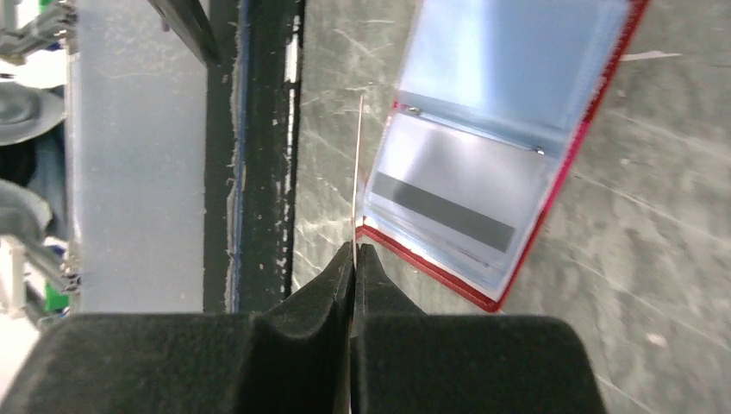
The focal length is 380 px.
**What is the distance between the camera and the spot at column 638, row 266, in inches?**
Somewhere near 6.1 in.

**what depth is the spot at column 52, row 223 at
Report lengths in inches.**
Somewhere near 33.1 in.

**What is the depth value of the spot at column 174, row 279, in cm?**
I'd say 40.1 cm.

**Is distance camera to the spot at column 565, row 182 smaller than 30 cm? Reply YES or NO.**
YES.

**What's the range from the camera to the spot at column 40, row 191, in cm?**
It's 88.1 cm away.

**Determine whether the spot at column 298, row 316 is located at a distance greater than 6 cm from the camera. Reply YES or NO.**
YES.

